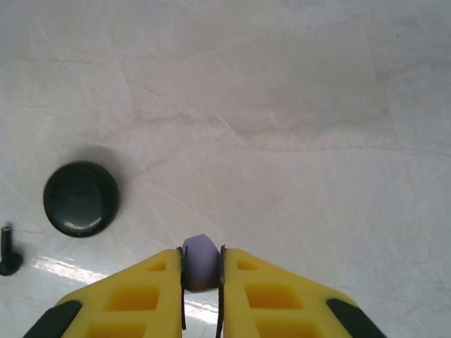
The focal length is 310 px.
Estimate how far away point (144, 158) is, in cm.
20.2
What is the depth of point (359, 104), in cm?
18.5
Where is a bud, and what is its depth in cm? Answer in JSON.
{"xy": [201, 257], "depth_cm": 8.6}
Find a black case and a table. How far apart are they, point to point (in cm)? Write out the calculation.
Black case: at (81, 198), depth ≈ 19.0 cm
Table: at (279, 80), depth ≈ 19.0 cm
Gap across the image ≈ 14.3 cm
Depth gap = 19.0 - 19.0 = 0.0 cm
Total distance = √(gap across the image² + depth gap²) = √(14.3² + 0.0²) = 14.3 cm
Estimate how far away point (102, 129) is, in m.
0.205
